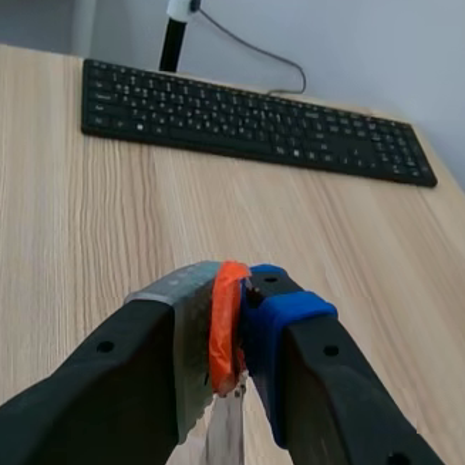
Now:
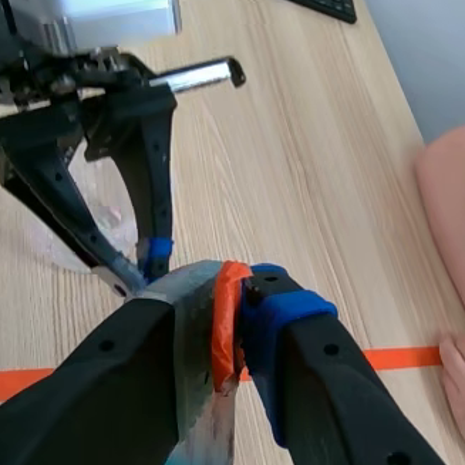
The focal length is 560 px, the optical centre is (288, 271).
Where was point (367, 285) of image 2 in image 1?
out of view
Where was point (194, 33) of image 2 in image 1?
[259, 239]
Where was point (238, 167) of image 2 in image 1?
hidden
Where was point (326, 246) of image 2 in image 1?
out of view
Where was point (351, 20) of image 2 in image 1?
[432, 184]
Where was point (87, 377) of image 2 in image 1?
on the gripper
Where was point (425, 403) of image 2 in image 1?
out of view
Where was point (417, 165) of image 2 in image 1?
out of view
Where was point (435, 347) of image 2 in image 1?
out of view
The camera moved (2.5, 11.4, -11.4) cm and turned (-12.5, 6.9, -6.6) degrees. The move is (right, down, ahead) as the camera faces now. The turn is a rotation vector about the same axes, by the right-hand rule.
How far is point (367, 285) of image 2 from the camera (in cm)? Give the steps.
Same point in image 1: out of view, so can't triangulate
Depth ≈ 55.0 cm
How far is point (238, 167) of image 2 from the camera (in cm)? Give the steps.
Same point in image 1: hidden, so can't triangulate
Depth ≈ 54.2 cm
